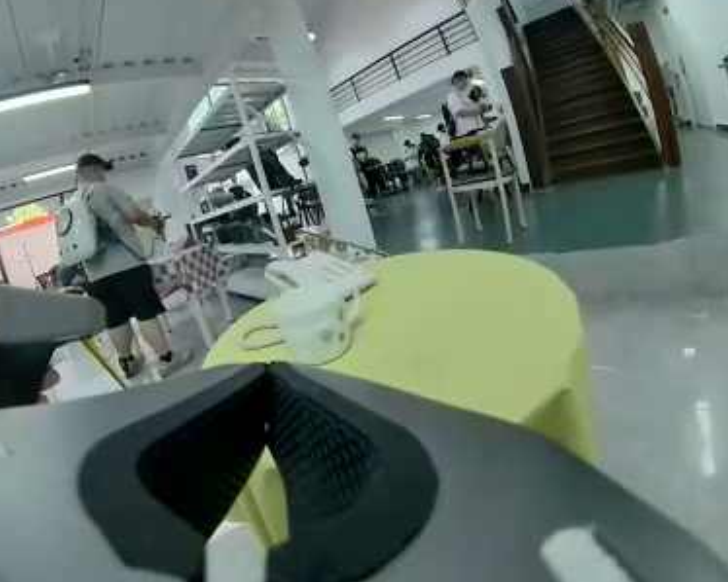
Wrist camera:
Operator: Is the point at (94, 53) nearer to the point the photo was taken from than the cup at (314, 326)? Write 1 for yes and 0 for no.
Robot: 0
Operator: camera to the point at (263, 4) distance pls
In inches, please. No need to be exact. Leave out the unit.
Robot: 59
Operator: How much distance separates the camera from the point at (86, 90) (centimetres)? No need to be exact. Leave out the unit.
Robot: 140
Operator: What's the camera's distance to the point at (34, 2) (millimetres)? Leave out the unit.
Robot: 484
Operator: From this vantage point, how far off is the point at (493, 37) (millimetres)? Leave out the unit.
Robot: 2471
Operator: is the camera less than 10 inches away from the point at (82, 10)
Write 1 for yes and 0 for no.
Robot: 0
